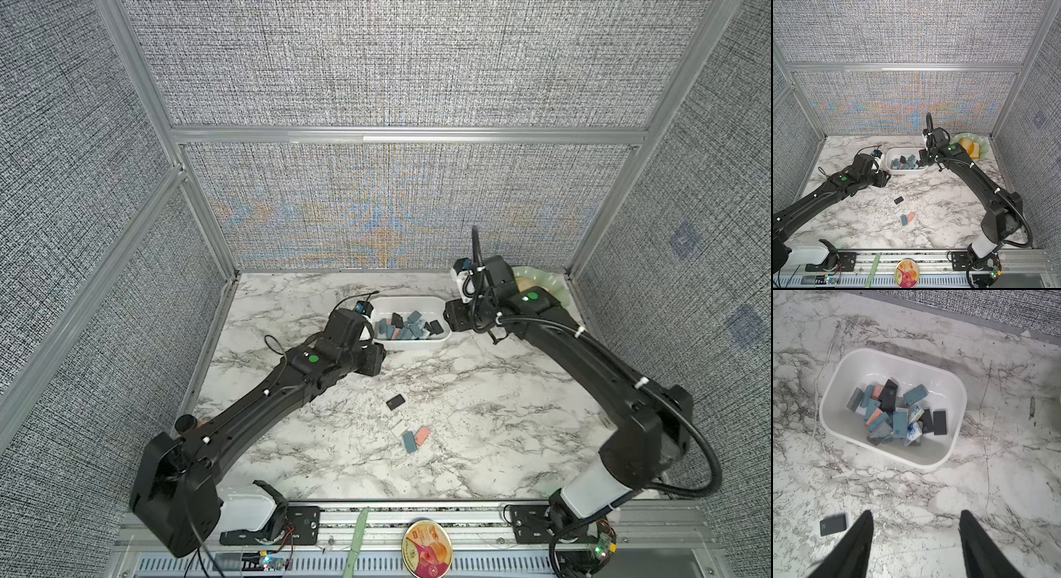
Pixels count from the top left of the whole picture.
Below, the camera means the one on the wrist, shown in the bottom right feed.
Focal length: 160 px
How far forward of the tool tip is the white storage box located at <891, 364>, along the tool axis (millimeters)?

about 280 mm

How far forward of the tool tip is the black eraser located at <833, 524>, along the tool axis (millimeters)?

about 132 mm

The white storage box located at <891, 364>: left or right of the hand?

left

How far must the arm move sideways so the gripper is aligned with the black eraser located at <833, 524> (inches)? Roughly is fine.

6 in left

